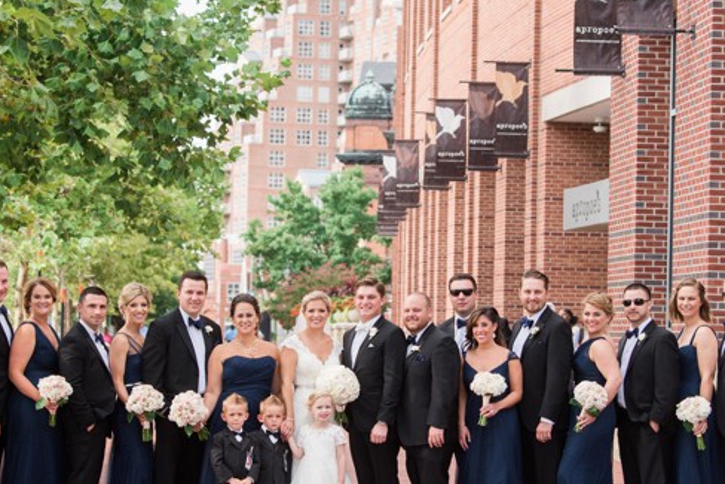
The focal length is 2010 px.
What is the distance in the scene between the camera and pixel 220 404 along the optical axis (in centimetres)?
1478

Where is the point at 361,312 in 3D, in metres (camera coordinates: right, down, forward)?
(-0.01, 0.52, 14.77)

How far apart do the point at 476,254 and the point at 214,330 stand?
23768 millimetres

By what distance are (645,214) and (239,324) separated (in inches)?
460

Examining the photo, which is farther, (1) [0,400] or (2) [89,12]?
(2) [89,12]

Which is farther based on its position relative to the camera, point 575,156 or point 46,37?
point 575,156

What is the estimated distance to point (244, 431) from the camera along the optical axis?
14666 millimetres

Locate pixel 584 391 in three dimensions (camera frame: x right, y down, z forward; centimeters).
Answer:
(161, 108, 1457)

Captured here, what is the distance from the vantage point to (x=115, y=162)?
23547 millimetres

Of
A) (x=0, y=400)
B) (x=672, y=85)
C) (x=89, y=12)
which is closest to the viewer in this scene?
(x=0, y=400)

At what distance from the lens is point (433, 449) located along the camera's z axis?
14.9 m

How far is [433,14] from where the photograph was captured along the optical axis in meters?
49.2

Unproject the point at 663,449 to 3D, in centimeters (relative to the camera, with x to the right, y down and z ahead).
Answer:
(223, 153, 1488)

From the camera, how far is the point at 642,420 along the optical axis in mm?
14909

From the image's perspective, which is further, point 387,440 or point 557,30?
point 557,30

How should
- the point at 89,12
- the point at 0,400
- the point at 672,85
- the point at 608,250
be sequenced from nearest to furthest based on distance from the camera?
the point at 0,400
the point at 89,12
the point at 672,85
the point at 608,250

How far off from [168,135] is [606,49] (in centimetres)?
588

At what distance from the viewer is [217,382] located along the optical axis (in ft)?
48.7

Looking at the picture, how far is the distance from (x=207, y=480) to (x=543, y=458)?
2494 mm

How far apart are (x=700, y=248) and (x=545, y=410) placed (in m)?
7.79

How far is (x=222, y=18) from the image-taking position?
29818 millimetres

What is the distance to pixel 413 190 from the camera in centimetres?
4581

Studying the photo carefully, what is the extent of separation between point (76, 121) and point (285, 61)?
46.7 feet
